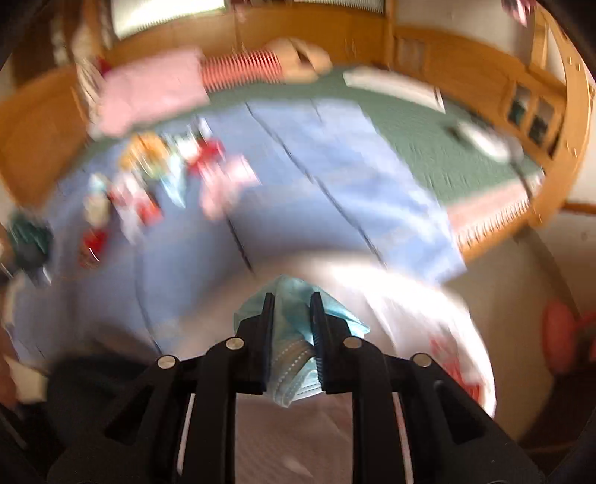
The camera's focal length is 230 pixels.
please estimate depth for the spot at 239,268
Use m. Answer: It's about 0.288 m away.
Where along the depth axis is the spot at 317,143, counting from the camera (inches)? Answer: Close to 18.5 in.
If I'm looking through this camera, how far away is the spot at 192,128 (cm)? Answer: About 55.8 cm.
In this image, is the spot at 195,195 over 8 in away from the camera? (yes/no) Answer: yes
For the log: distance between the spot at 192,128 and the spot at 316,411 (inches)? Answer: ~27.6 in
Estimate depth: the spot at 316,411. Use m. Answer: Maybe 0.182 m.
